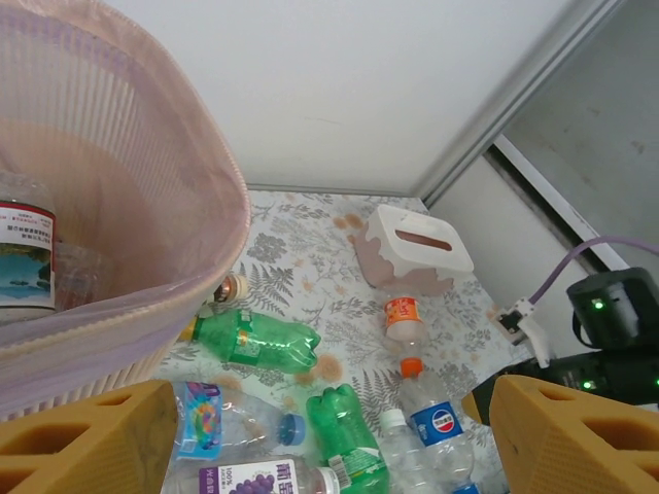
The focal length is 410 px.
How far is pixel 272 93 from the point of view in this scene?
0.624m

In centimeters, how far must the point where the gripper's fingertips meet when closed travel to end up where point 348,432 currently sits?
38.1

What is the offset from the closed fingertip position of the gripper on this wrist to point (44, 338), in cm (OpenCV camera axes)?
(-8.7, -0.7, 2.9)

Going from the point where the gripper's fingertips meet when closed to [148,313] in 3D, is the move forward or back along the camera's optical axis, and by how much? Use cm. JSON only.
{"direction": "forward", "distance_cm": 5.5}

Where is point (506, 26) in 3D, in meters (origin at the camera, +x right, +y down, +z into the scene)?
(0.330, -0.403, 0.732)

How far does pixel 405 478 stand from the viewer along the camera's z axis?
0.489 m

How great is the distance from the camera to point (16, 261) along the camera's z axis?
0.745 feet

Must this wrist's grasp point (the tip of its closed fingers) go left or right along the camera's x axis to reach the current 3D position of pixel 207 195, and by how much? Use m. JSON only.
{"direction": "left", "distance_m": 0.068}

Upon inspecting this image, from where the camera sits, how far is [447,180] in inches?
38.50

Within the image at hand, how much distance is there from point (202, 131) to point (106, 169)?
0.123m

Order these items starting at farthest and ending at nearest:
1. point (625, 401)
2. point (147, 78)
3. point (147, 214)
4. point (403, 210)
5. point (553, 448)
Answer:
point (403, 210) > point (625, 401) > point (147, 214) > point (147, 78) > point (553, 448)

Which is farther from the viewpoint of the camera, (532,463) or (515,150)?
(515,150)

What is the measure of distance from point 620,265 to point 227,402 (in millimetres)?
762

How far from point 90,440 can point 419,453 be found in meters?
0.504

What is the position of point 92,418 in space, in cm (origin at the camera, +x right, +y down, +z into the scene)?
(-4.2, 3.1, 7.3)

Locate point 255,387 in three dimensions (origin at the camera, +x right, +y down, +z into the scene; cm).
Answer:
(-8.1, 16.4, 47.4)

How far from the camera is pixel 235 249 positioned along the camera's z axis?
182 millimetres

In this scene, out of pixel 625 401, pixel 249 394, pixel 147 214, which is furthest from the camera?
pixel 249 394

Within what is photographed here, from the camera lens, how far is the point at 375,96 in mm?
728

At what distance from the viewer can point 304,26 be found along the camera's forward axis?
0.558 meters

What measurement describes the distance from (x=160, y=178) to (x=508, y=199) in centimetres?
87.0

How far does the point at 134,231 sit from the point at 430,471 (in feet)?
1.459

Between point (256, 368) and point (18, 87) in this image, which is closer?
point (18, 87)

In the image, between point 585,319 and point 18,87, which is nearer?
point 18,87

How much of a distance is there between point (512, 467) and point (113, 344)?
13.6 centimetres

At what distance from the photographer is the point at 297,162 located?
0.773 m

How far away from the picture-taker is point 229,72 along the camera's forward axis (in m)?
0.564
